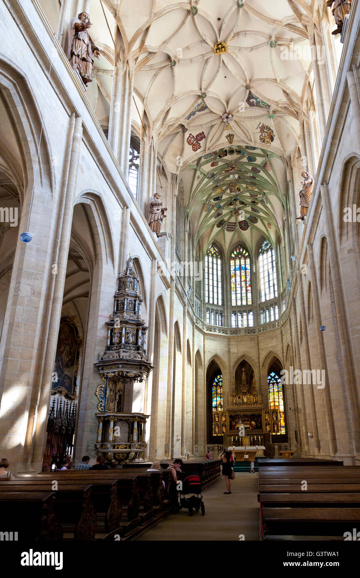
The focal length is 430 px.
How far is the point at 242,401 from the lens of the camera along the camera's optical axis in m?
29.8

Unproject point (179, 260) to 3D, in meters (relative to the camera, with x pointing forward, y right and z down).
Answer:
(25.39, -0.01, -1.67)

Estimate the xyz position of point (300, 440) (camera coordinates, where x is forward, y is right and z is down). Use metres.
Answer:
(24.27, 6.78, 8.50)

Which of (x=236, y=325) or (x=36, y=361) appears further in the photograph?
(x=236, y=325)

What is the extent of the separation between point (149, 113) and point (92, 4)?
5319 mm

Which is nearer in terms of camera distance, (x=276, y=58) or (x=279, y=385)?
(x=276, y=58)

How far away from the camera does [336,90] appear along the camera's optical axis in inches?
426

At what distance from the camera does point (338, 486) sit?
4.30m

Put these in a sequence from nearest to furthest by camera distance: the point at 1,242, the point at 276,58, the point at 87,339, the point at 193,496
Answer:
the point at 193,496, the point at 87,339, the point at 1,242, the point at 276,58

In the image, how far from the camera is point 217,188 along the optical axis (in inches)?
1134

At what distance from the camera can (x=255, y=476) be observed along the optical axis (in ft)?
59.2

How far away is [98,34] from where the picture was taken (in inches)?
595

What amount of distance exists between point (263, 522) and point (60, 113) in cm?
935

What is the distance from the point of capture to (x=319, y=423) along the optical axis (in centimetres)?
1717

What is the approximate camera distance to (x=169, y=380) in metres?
20.0

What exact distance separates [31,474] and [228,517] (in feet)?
10.5

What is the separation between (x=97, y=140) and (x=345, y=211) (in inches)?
271

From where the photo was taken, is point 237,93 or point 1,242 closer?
point 1,242

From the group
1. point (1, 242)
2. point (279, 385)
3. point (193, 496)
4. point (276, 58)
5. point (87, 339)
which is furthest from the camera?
point (279, 385)

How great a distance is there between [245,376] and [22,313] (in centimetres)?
2648

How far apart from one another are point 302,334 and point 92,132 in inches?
573

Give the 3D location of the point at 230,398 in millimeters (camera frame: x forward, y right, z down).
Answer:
(30297, 3568, 7675)

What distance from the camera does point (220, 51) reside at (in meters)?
18.7
